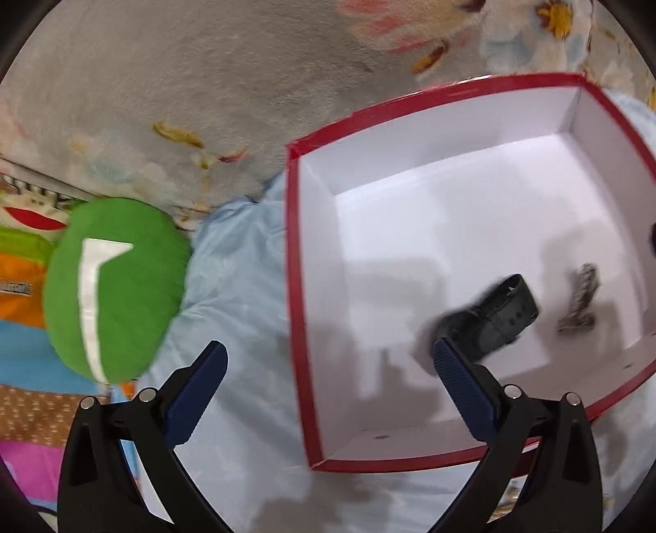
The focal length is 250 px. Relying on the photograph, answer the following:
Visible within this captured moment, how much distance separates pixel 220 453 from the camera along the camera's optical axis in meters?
0.216

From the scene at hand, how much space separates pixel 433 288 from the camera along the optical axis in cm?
19.4

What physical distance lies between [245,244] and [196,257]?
145 mm

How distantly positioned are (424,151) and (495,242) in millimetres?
108

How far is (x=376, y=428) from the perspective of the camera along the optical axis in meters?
0.173

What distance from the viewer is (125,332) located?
299 mm

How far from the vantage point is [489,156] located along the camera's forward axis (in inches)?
7.93

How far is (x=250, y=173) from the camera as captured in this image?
12.37 inches

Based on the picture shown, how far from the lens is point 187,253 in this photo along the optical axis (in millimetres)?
384

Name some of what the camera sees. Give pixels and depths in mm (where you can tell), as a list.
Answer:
- black watch (494, 318): 142 mm
- silver link bracelet (580, 299)
- green round cushion (115, 287): 290 mm
- red box (293, 287): 154 mm

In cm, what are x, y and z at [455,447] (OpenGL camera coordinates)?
(6.5, -9.3, -9.2)

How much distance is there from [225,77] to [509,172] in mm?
290

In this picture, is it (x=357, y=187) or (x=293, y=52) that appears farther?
(x=357, y=187)

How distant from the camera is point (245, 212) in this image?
1.130 ft

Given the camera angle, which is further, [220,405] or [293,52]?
[220,405]

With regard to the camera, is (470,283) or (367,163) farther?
(367,163)

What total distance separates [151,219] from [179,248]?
0.235 feet

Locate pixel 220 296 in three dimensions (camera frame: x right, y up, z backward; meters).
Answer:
(-0.133, -0.037, -0.291)
